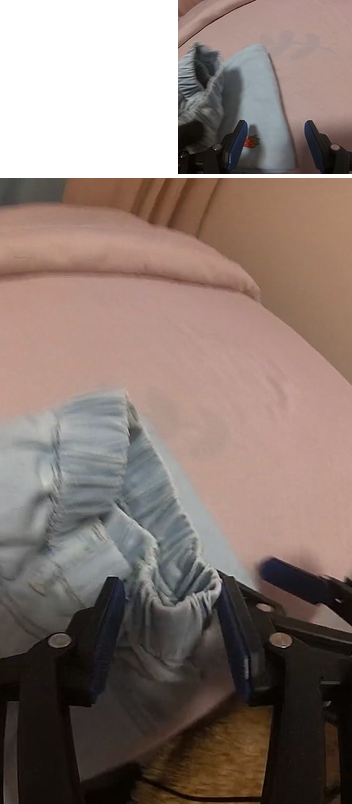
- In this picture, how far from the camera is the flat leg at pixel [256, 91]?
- Its depth is about 16.0 centimeters.
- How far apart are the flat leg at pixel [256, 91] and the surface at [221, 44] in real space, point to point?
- ~23.9 centimeters
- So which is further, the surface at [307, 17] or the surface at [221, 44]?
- The surface at [221, 44], I'd say.
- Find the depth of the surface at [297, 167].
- About 10.4 centimeters.
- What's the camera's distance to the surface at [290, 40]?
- That's 21.0 centimeters.
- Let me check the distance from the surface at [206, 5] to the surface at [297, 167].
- Around 111.0 centimeters, point to point.
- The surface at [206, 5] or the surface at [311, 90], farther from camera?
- The surface at [206, 5], it's more distant.
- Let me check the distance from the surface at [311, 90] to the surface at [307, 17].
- Around 20.3 centimeters.
